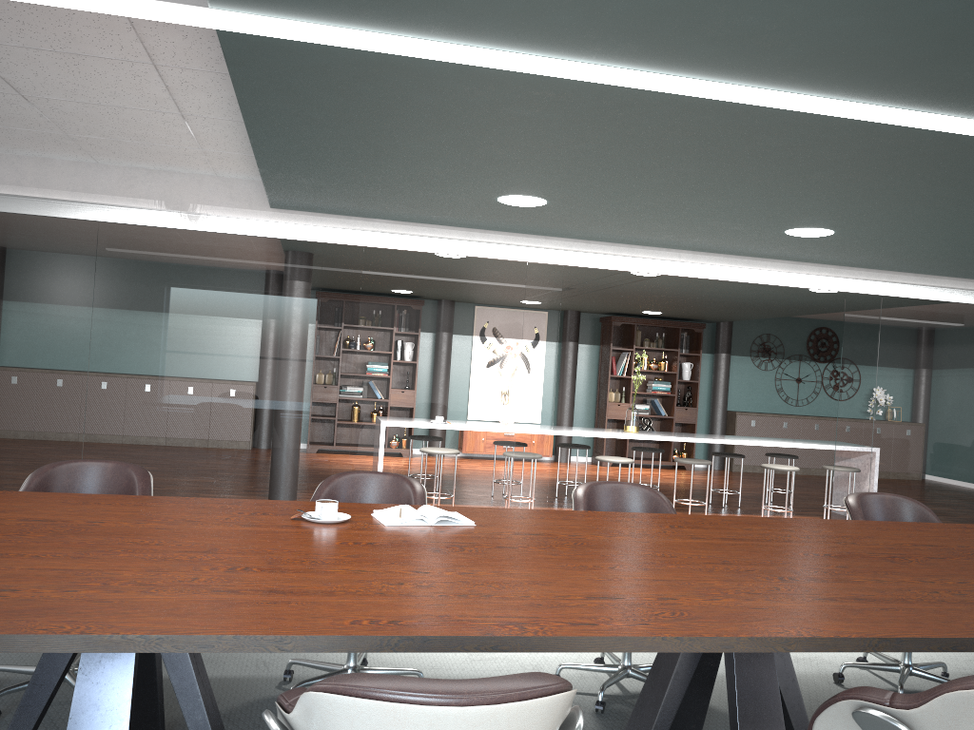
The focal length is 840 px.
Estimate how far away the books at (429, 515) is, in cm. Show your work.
Endpoints: (372, 516), (466, 517)
Actual size ≈ 29.1 cm
Apparent size = √((466 - 372)² + (517 - 516)²) = 94 px
Distance from the camera = focal length × actual size / apparent size = 840 × 29.1 / 94 = 260.0 cm
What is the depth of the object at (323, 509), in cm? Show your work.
Endpoints: (300, 516), (350, 516)
Actual size ≈ 14.8 cm
Apparent size = 350 - 300 = 50 px
Distance from the camera = focal length × actual size / apparent size = 840 × 14.8 / 50 = 248.6 cm
